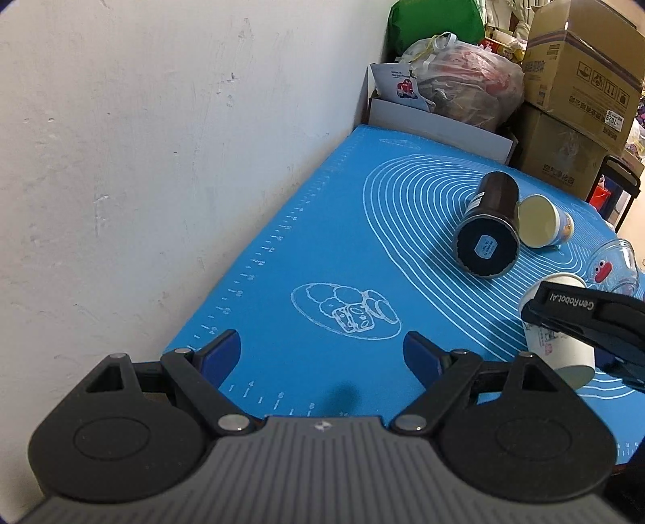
Prompt: camera to point column 277, row 60 distance pls
(in centimeters) Roughly is fine. Digits only.
Response: 24

Prompt: Estimate the distance that separates point column 283, row 342 and point column 422, row 349. (in centimeters) Roughly is fine. Digits only.
Response: 10

Prompt: For this image, determine the depth of point column 422, row 349. (in centimeters) Roughly is fine. Digits only.
Response: 12

Prompt: what is the distance from camera to point column 461, row 23 minus the distance to point column 330, row 375
(in centimeters) Roughly is fine. Digits only.
Response: 38

Prompt: If you measured straight from point column 317, row 175 to point column 330, row 375 with a ruler, what would you get? (in centimeters) Roughly is fine. Digits only.
Response: 29

Prompt: What is the distance between the camera and point column 95, row 157? (in centimeters) Roughly is fine. Digits only.
Response: 11

